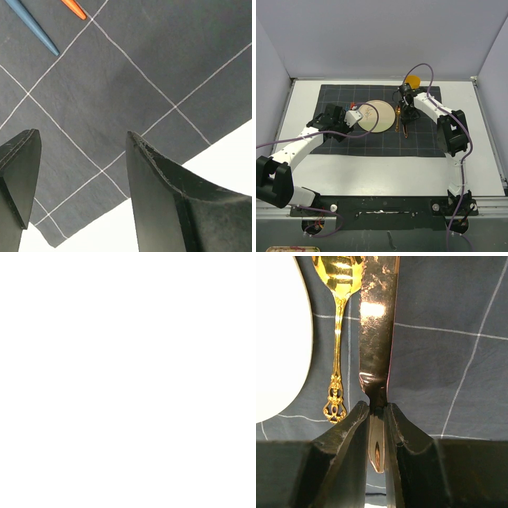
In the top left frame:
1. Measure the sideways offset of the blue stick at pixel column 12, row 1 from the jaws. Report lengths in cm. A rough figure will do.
Left by 6 centimeters.
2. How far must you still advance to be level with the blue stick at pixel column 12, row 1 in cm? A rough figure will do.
About 13 centimeters.
